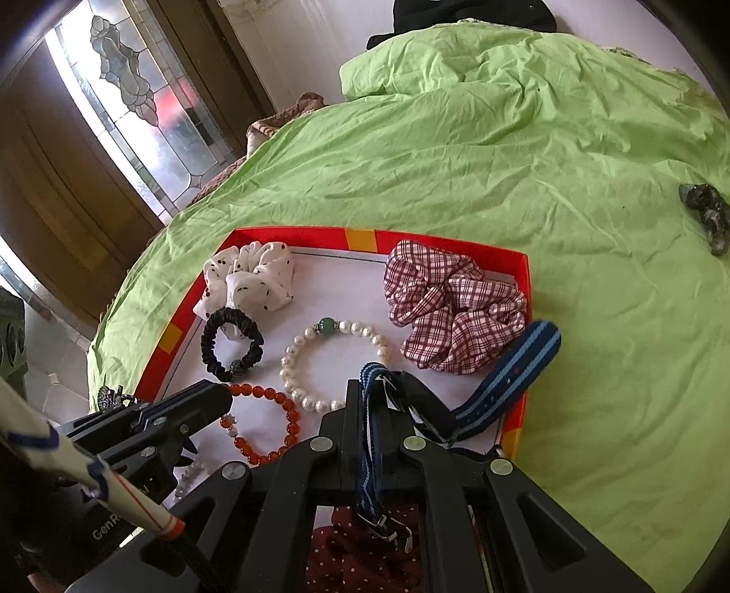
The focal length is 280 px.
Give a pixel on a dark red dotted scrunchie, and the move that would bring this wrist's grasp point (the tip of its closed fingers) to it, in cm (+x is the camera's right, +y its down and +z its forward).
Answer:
(356, 556), offset (-0.3, 7.3, -3.7)

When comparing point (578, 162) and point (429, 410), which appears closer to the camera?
point (429, 410)

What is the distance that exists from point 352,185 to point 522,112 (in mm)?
268

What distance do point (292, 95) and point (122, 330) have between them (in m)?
1.020

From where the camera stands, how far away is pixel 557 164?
238mm

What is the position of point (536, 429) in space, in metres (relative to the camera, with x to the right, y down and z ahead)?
(0.098, 0.064, 0.124)

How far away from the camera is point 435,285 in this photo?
15.9 cm

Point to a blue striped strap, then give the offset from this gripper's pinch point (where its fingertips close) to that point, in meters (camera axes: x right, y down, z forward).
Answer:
(507, 383), offset (0.070, -0.003, -0.009)

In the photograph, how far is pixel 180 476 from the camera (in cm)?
15.2

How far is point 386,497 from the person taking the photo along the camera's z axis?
65mm

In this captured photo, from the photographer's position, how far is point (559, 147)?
9.90 inches

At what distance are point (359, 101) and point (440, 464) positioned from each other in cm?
55.2

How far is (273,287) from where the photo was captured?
0.656 feet

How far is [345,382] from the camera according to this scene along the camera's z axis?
0.549ft

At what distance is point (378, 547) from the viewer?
0.306ft

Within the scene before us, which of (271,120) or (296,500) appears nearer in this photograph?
(296,500)

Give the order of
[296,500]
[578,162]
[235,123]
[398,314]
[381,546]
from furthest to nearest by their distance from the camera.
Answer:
[235,123] > [578,162] > [398,314] > [381,546] > [296,500]

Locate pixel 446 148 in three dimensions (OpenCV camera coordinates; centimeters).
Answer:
(10.6, -20.6, 29.0)

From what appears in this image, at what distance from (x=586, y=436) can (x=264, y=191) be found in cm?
44.6
